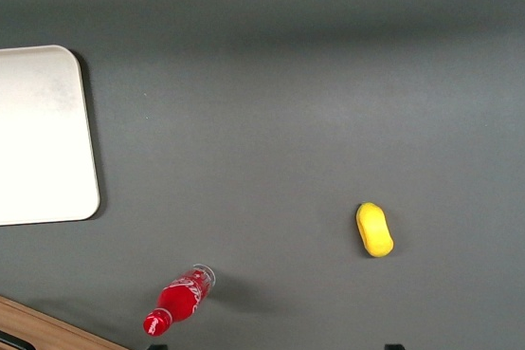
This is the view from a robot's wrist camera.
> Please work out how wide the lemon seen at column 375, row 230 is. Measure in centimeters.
4.4 cm
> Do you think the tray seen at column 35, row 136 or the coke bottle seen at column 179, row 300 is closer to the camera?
the coke bottle
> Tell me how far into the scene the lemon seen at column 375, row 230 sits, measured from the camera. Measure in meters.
0.541 m
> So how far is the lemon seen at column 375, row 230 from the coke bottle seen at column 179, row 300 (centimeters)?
29.3 cm
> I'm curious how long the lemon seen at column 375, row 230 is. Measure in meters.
0.087 m
